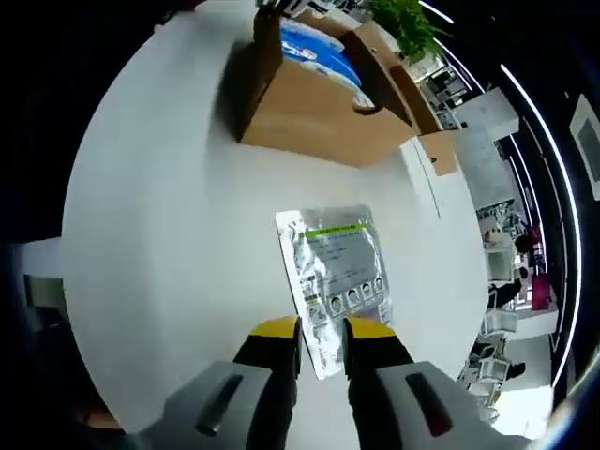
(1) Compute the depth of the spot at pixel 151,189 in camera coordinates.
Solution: approximately 11.3 centimetres
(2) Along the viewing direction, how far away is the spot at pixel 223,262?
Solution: approximately 13.5 centimetres
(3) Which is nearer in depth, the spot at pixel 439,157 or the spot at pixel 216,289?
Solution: the spot at pixel 216,289
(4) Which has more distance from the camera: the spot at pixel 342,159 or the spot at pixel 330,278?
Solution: the spot at pixel 342,159
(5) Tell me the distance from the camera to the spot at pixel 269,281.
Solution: approximately 15.1 centimetres
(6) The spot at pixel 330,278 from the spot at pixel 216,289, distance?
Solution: approximately 10.3 centimetres
